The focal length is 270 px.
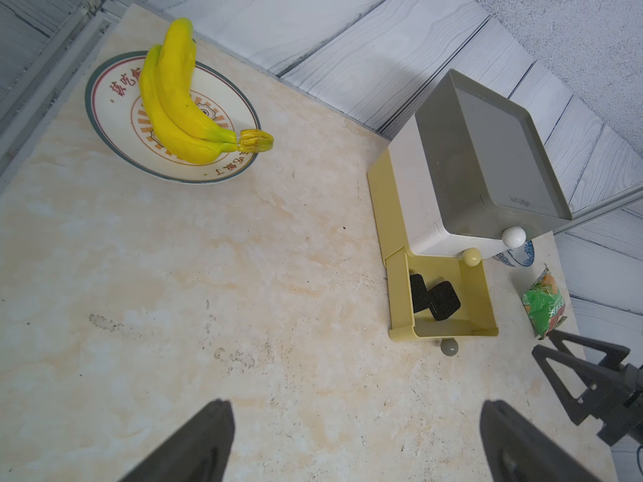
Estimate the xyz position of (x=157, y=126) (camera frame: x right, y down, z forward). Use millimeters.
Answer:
(-195, -128, 353)

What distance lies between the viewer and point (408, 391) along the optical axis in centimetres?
39.3

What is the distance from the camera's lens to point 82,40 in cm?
41.8

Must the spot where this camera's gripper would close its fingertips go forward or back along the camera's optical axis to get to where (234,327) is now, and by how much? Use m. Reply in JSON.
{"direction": "forward", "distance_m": 0.246}

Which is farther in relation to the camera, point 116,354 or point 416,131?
point 416,131

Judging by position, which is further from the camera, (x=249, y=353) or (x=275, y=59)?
(x=275, y=59)

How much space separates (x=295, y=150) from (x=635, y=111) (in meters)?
0.71

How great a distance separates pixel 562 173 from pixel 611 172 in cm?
12.7

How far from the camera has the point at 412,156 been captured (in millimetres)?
400

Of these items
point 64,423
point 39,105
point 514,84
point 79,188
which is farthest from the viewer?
point 514,84

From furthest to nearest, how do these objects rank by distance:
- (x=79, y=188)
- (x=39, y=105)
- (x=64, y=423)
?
(x=39, y=105)
(x=79, y=188)
(x=64, y=423)

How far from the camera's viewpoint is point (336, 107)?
579mm

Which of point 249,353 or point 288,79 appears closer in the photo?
point 249,353

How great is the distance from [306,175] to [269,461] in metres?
0.38

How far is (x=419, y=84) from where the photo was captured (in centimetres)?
52.1

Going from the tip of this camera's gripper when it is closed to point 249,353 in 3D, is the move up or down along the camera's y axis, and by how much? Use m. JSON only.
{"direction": "down", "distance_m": 0.075}

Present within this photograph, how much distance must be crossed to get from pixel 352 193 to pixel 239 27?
1.037 ft

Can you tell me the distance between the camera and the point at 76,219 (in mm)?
322

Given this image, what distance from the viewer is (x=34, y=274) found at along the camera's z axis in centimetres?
29.1

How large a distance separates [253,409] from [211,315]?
11.3cm

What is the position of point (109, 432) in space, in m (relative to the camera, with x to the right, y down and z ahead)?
(-0.197, 0.168, 0.265)

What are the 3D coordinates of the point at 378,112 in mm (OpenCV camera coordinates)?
(126, -256, 577)

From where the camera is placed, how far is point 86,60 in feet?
1.32

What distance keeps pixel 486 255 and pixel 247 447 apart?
416 millimetres

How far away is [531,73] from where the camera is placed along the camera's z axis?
486 mm

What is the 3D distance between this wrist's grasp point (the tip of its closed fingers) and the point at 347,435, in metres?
0.31

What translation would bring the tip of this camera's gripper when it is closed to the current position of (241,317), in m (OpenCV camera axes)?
(-0.108, 0.036, 0.254)
